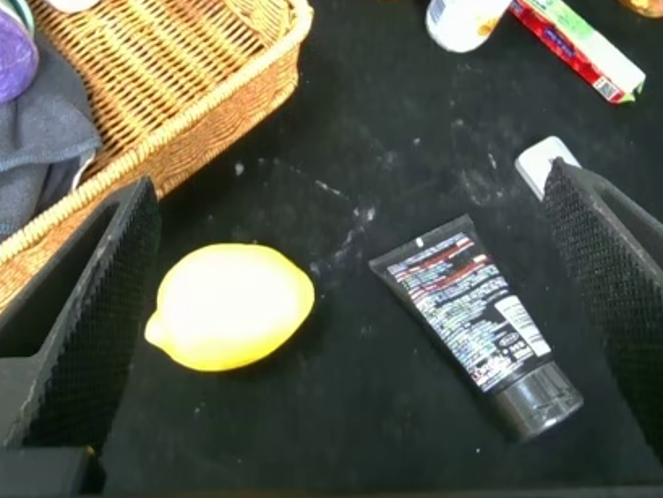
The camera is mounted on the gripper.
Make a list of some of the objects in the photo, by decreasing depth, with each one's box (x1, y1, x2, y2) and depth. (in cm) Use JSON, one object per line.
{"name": "white plastic object", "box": [515, 136, 580, 201], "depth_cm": 36.3}
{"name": "black squeeze tube", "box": [370, 216, 584, 441], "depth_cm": 31.9}
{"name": "yellow lemon", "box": [144, 243, 314, 371], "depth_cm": 26.0}

